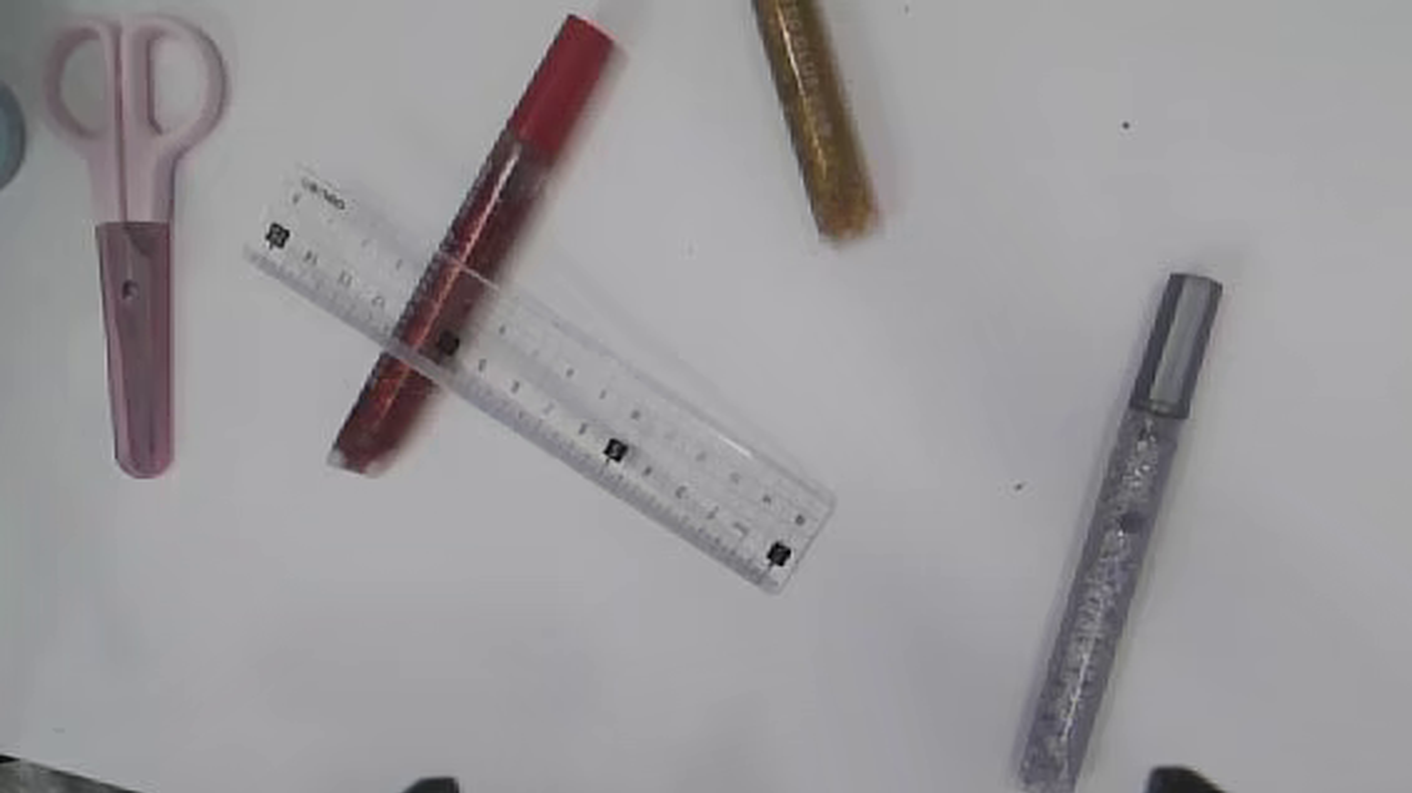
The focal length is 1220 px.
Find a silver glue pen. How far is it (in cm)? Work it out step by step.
Pixel: (1116, 539)
Endpoints: (1087, 527), (1150, 545)
Apparent span = sqrt((1150 - 1087)^2 + (545 - 527)^2) = 66 px
Physical span: about 1.5 cm
Depth = focal length * physical span / apparent span = 1220 * 1.5 / 66 = 27.7 cm
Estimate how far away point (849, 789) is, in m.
0.319
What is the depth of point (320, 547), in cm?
33.8
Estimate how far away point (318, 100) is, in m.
0.325
